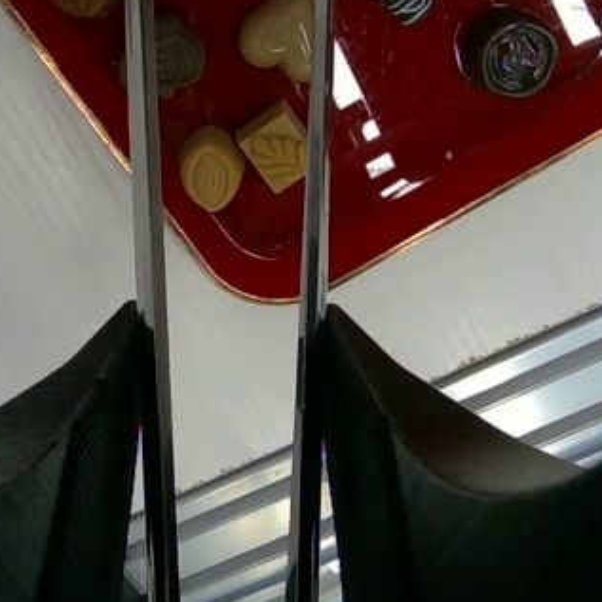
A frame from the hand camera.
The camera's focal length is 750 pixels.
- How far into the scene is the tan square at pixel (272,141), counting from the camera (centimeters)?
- Maybe 23.4 cm.
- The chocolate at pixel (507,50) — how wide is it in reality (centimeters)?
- Somewhere near 2.9 cm.
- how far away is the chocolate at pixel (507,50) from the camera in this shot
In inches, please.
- Looks like 8.8 in.
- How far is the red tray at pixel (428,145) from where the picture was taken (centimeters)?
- Around 25.1 cm.
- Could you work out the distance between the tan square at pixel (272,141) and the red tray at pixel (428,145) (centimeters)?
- approx 5.6 cm
